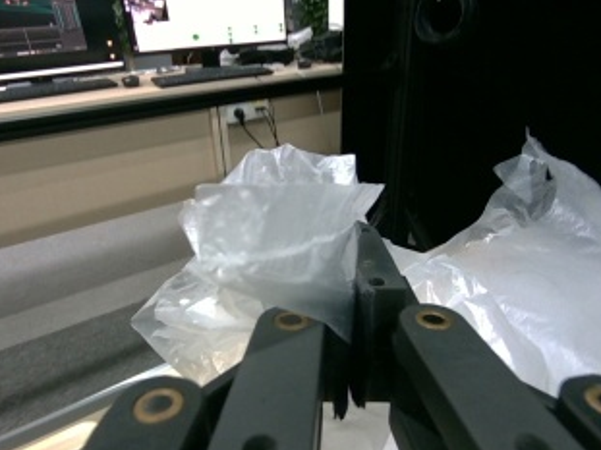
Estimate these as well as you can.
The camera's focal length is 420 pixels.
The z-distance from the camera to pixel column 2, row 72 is 144.7 cm.
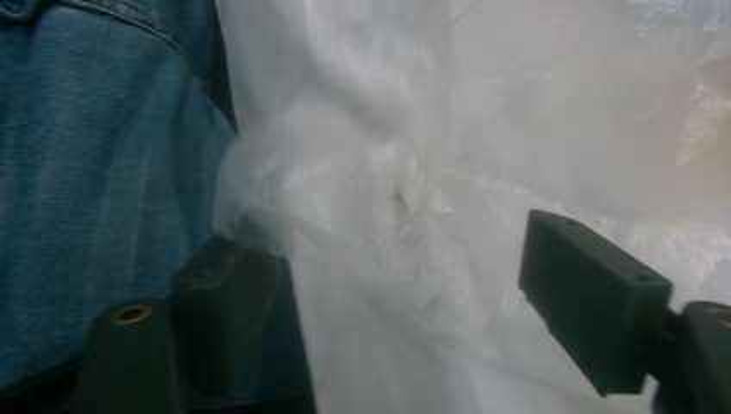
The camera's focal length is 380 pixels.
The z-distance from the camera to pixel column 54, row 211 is 15.3 cm.
